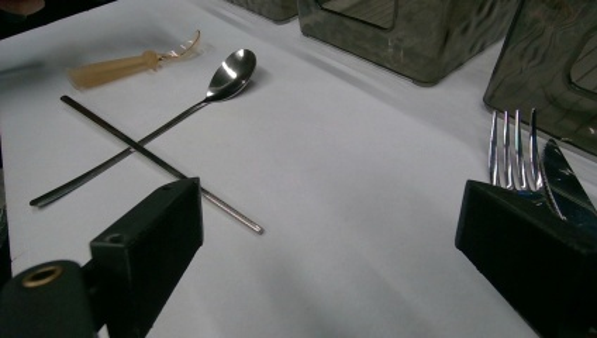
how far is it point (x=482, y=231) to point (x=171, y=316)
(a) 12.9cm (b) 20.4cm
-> a
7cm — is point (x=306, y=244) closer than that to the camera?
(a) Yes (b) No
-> b
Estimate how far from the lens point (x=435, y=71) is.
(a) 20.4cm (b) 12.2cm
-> a
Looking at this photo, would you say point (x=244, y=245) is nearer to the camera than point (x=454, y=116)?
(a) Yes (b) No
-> a
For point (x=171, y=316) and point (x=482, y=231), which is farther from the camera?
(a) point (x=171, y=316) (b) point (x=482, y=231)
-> a
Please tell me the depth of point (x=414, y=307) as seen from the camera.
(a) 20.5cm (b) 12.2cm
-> b
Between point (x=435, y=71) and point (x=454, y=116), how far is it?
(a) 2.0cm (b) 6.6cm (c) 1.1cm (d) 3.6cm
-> d
